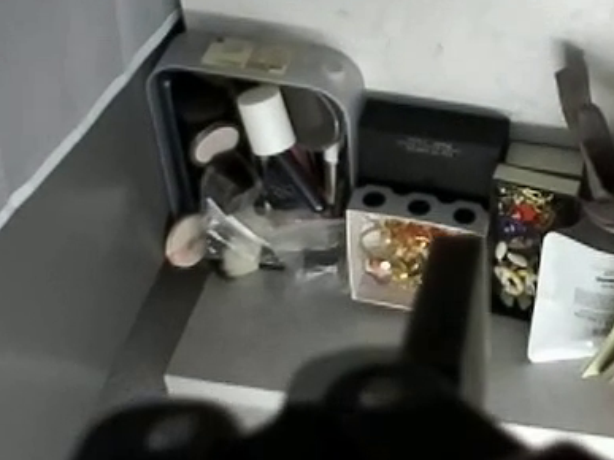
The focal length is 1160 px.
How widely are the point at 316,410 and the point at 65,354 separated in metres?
0.747

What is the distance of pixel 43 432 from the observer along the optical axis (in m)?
0.834

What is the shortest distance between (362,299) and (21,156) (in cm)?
34.0

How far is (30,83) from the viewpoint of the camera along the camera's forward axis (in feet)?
2.334

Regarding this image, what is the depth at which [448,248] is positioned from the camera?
0.483ft

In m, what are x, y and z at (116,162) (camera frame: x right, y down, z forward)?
(-0.128, -0.049, 0.868)

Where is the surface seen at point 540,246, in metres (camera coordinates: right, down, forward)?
(0.179, 0.014, 0.893)

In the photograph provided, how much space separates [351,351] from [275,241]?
10.8 cm

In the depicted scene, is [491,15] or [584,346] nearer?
[491,15]

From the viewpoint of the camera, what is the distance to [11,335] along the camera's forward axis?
0.763 metres

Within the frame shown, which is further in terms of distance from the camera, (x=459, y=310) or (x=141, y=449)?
(x=459, y=310)

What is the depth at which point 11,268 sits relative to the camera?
2.447 feet

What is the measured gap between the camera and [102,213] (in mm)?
861

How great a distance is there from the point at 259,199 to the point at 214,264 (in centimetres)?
9.8

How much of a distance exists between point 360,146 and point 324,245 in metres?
0.107

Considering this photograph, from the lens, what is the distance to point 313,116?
0.870 m

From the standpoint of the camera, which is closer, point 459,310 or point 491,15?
point 459,310

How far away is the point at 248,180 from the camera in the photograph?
3.054 ft

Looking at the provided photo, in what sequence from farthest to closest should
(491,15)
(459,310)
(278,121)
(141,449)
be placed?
(278,121)
(491,15)
(459,310)
(141,449)

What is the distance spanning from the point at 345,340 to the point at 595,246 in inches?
9.64

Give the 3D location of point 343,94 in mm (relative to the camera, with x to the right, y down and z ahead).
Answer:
(27, -99, 859)

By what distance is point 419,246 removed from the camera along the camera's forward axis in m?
0.913

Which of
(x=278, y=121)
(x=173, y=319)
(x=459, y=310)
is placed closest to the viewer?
(x=459, y=310)
